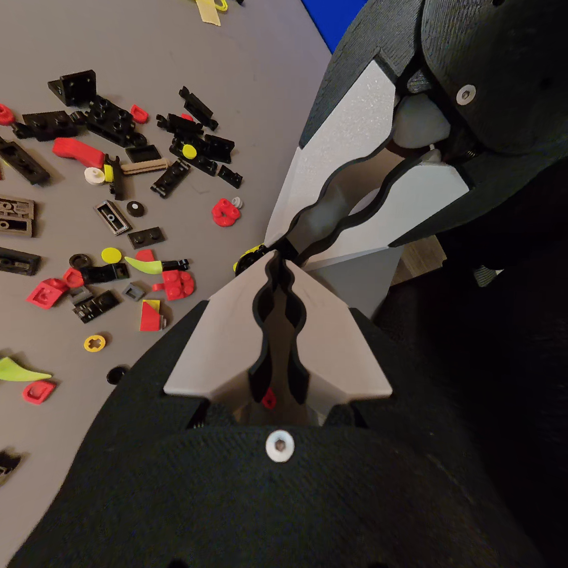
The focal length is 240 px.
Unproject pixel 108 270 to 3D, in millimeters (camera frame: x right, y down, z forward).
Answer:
(-86, -7, 116)

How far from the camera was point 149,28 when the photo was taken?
5.84 inches

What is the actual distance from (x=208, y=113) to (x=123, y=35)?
57mm

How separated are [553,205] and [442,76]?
0.694ft

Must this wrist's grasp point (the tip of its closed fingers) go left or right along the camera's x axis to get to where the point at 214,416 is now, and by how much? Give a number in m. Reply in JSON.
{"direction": "left", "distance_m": 0.017}

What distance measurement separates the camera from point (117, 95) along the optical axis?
0.132 meters

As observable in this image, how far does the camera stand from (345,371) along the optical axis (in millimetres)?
70

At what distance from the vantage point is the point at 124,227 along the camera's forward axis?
0.395ft

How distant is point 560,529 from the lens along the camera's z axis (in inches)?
4.63

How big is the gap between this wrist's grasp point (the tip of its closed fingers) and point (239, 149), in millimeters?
94

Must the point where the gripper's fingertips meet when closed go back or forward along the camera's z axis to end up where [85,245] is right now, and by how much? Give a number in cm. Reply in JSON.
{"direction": "back", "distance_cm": 3.9}

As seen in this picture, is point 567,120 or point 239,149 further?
point 239,149

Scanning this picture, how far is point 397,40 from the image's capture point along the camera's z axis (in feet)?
0.280

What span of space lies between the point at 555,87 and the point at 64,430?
8.84 inches

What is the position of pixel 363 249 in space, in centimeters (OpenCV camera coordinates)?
(4.3, -1.9, 12.9)

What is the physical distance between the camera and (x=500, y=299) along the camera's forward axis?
0.192 m

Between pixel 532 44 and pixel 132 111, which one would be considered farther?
pixel 132 111

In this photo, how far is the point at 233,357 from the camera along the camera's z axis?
74 mm

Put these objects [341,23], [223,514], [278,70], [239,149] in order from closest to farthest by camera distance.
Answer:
1. [223,514]
2. [239,149]
3. [278,70]
4. [341,23]

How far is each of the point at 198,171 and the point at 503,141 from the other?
15.4 cm

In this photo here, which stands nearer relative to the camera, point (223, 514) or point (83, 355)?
point (223, 514)

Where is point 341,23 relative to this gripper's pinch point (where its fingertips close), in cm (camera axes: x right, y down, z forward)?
(6.0, -25.7, 9.5)

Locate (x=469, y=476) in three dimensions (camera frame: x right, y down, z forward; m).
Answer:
(0.041, 0.043, 0.053)

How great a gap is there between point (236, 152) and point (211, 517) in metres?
0.193

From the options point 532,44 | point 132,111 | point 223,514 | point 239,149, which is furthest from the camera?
point 239,149

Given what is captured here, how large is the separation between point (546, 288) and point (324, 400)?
20.0 cm

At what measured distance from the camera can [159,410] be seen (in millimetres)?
60
